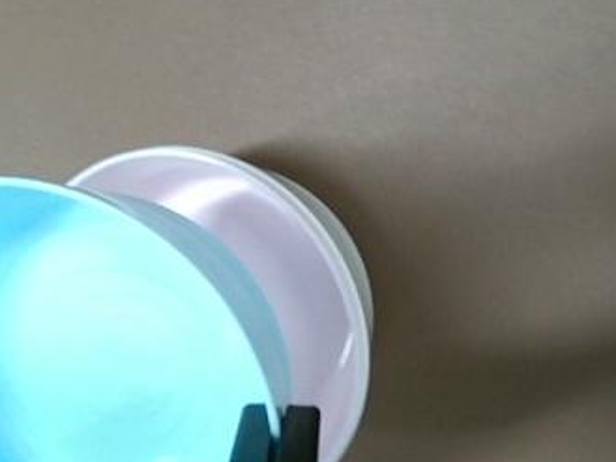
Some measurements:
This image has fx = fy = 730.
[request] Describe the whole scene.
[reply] A light blue bowl is at the lower left, partly covering a pale pink bowl on a plain brown surface. The dark tips of a gripper are at the rim of the blue bowl, at the bottom of the picture. Soft shadows fall across the surface to the right.
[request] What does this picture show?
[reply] It shows a gripper at the edge of a light blue bowl that overlaps a pale pink bowl on a brown surface.
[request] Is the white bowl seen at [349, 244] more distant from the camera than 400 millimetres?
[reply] no
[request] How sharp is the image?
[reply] Slightly soft and grainy
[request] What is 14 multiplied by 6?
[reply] 14 multiplied by 6 is 84.
